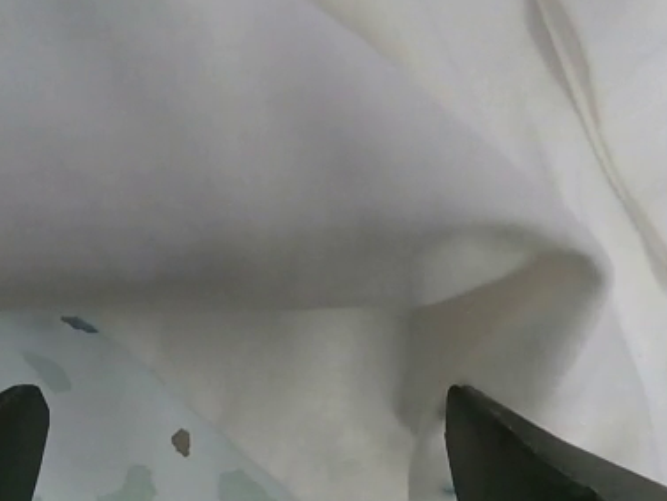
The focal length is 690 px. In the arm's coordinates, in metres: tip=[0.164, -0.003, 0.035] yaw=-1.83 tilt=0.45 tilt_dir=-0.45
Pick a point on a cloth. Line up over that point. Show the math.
Cloth: at (368, 133)
Spot straight below the gripper: (236, 345)
Error right in the picture ≈ 0.028 m
Error up in the picture ≈ 0.054 m
Picture right, in the arm's axes = (cos(yaw), sin(yaw)) = (cos(-1.83), sin(-1.83)) = (-0.256, -0.967)
Picture up, in the arm's axes = (-sin(yaw), cos(yaw)) = (0.967, -0.256)
Move = error right * picture right + error up * picture up = 0.028 * (-0.256, -0.967) + 0.054 * (0.967, -0.256) = (0.045, -0.041) m
New position = tip + move = (0.164, -0.003) + (0.045, -0.041) = (0.209, -0.044) m
Length of the move = sqrt(0.045^2 + (-0.041)^2) = 0.061 m
Lined up before the move (within 0.02 m)? 0.061 >= 0.02, so no
